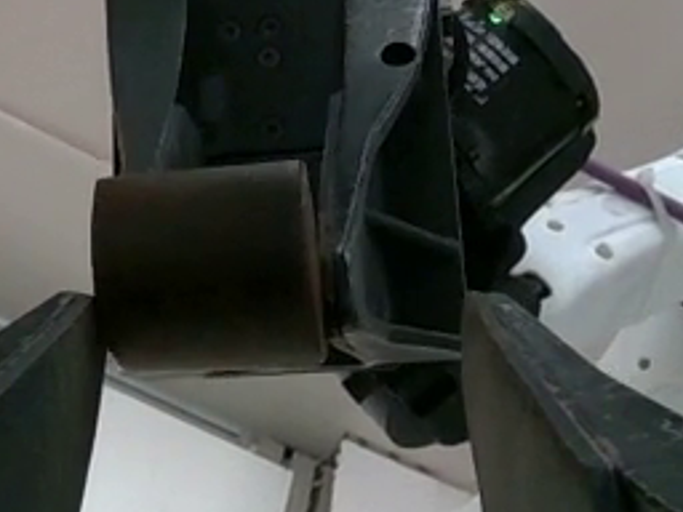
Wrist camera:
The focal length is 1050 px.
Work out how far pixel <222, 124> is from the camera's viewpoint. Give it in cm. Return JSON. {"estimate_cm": 24.5}
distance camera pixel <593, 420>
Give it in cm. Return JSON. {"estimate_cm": 9.5}
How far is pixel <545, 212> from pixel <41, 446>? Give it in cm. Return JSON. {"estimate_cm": 32.0}
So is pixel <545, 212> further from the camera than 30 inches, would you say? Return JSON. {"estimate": false}
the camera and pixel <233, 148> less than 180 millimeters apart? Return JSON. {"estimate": false}
